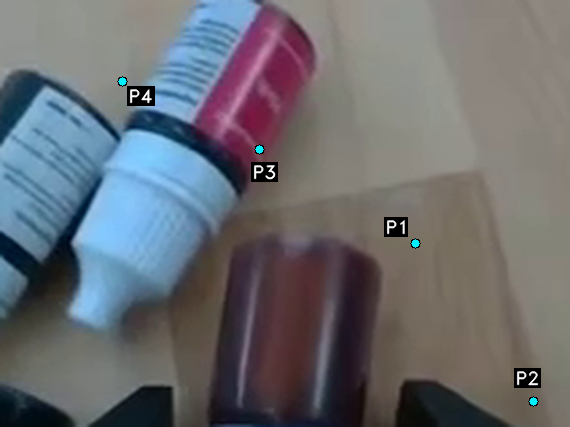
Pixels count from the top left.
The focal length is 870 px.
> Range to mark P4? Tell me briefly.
Looks like 13.4 cm.
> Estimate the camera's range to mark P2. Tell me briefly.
Mark P2 sits about 11.2 cm away.
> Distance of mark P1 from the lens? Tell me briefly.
I'd estimate 12.2 cm.
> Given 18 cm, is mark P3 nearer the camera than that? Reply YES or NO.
YES
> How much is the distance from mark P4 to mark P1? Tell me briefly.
About 5.1 cm.
